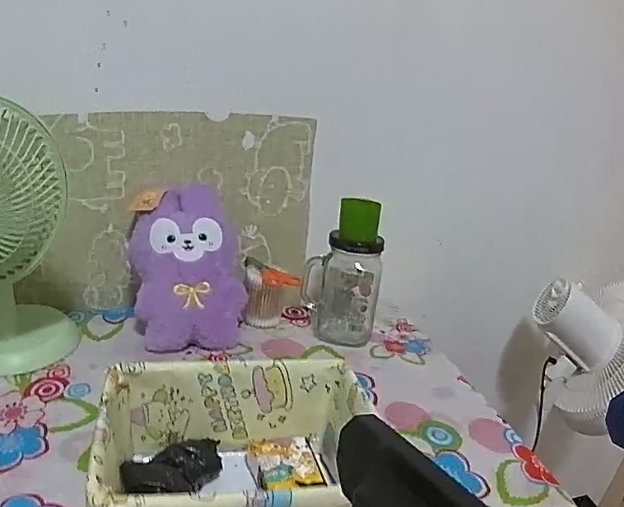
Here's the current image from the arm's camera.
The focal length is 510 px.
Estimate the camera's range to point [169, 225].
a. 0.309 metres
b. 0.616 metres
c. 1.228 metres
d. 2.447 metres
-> b. 0.616 metres
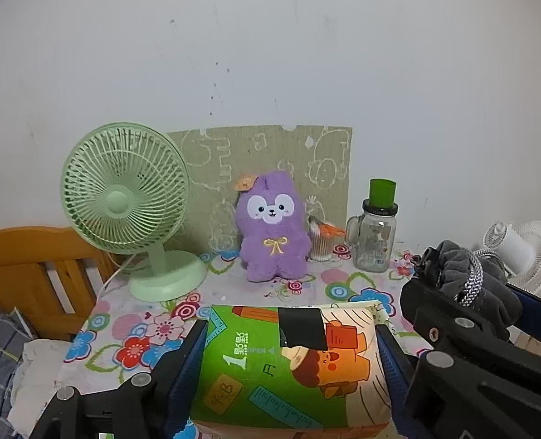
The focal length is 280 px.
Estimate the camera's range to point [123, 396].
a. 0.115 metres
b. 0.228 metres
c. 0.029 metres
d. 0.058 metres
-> d. 0.058 metres
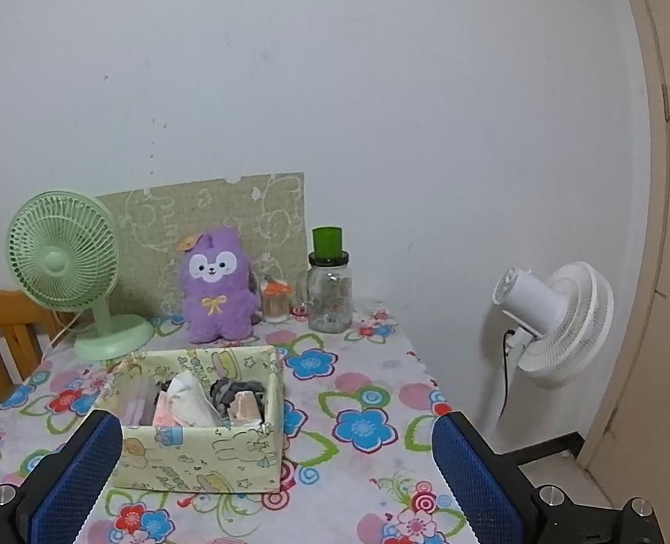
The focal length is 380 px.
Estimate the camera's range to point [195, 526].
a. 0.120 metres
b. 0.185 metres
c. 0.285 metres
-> c. 0.285 metres
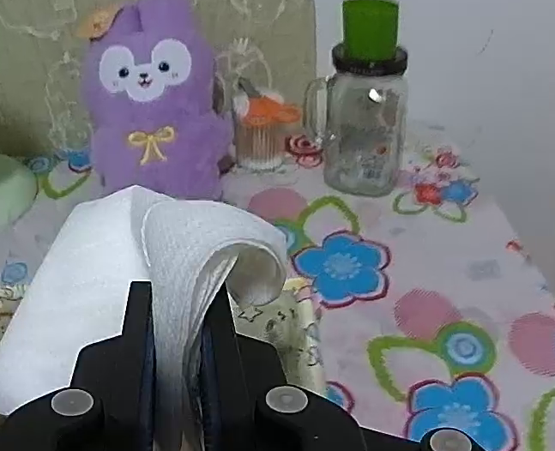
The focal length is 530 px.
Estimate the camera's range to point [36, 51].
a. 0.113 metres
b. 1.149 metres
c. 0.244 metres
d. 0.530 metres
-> d. 0.530 metres
